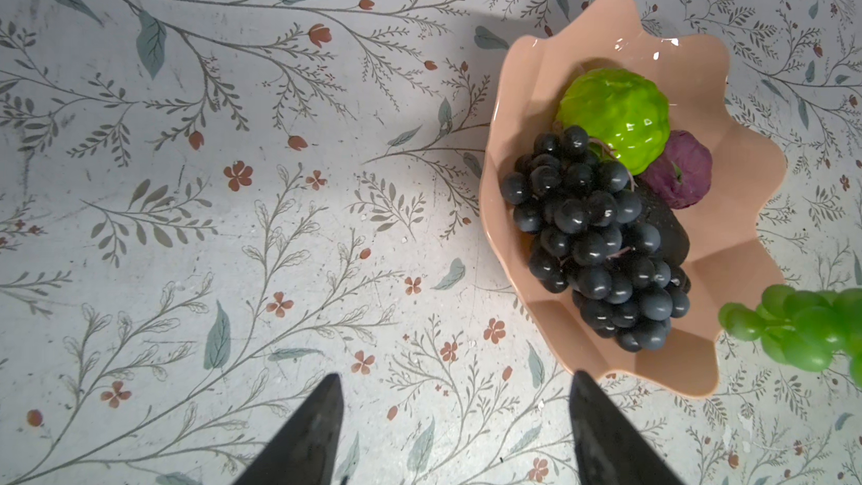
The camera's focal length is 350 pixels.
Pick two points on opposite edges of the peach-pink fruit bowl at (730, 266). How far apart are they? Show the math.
Real span ~ 23.3 cm
Edge pixels: (550, 37), (715, 346)
Span in the image = sqrt((715 - 550)**2 + (346 - 37)**2) = 350 px
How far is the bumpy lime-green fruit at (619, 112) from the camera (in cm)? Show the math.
Real span ~ 7.1 cm
Edge pixels: (574, 81), (665, 144)
Span in the image = sqrt((665 - 574)**2 + (144 - 81)**2) = 111 px
Distance = focal length * real span / span in the image = 350 * 7.1 / 111 = 22.4 cm
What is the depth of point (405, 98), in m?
0.259
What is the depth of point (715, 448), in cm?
29.8
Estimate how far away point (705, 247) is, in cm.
28.4
